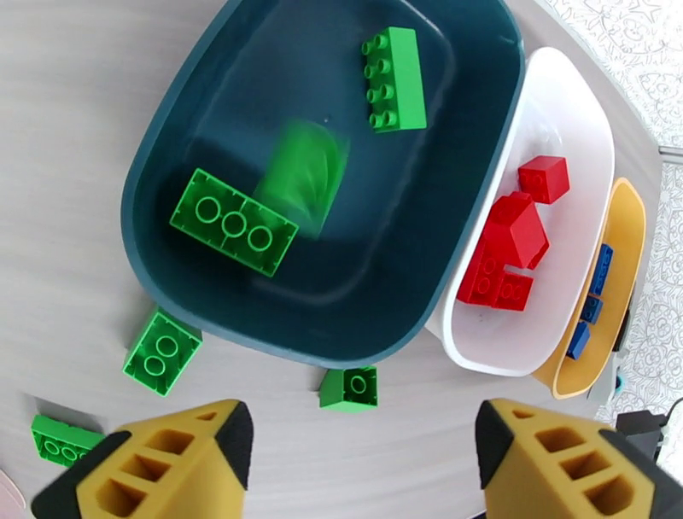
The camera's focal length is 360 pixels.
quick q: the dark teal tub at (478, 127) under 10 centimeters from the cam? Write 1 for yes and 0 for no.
0

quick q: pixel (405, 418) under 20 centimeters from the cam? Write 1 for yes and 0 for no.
0

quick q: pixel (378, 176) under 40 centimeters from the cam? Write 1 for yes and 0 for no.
1

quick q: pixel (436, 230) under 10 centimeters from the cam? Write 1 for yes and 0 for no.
0

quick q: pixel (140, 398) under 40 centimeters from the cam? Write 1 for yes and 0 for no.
1

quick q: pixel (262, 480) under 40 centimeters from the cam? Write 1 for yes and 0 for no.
1

